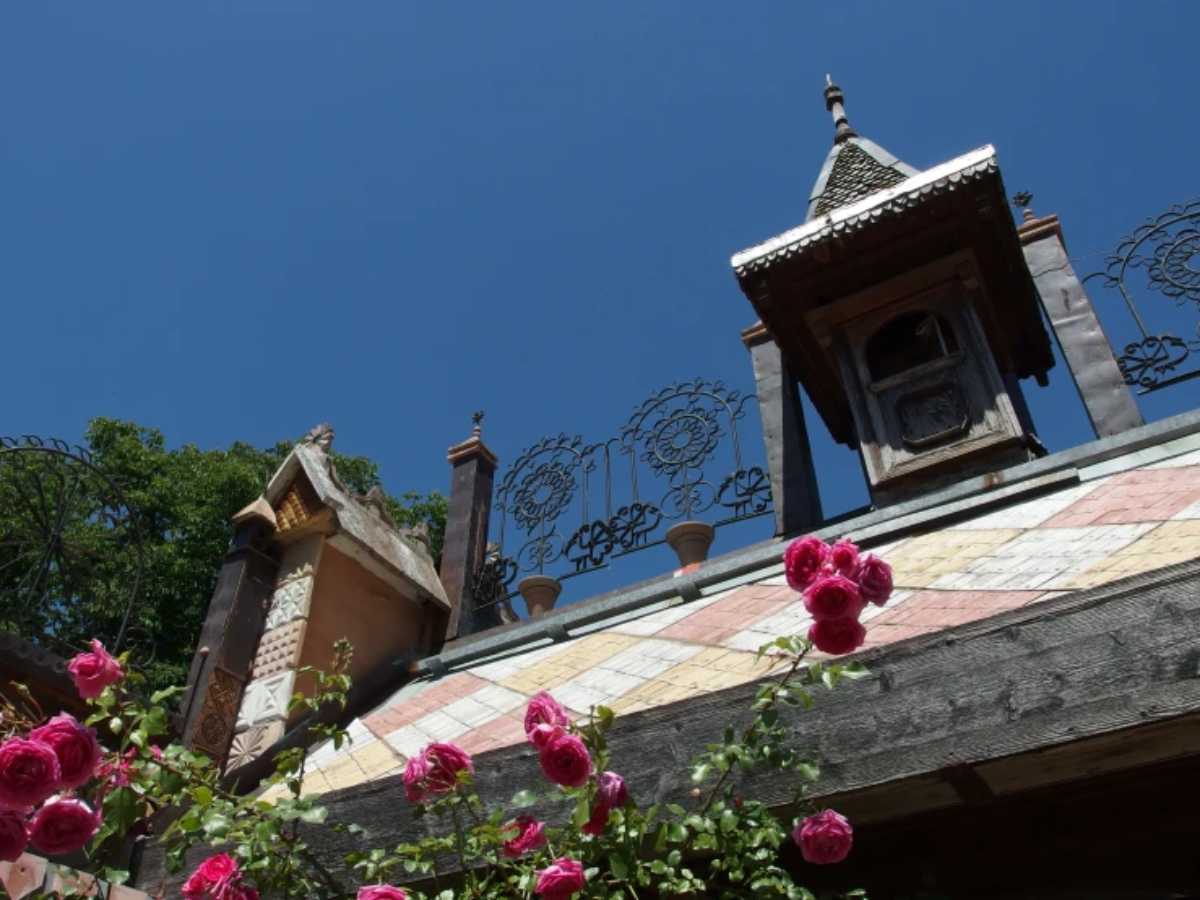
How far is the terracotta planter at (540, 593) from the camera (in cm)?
610.2
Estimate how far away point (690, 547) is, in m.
5.775
